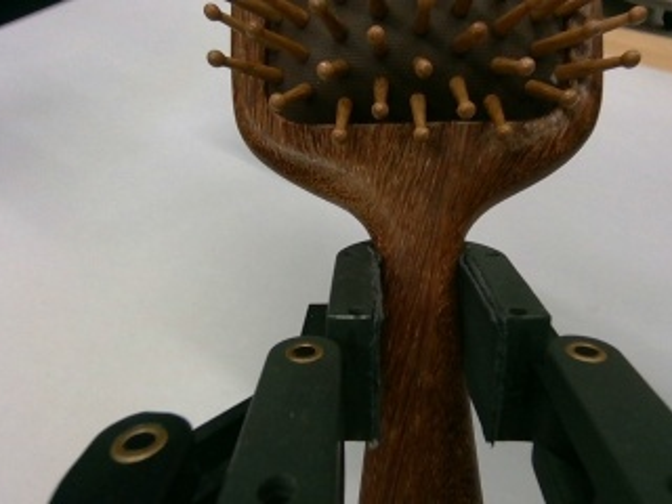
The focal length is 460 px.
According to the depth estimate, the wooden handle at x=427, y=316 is nine centimetres from the camera.
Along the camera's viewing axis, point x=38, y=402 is twenty-one centimetres out.
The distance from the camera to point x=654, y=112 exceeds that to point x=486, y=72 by twenty centimetres.
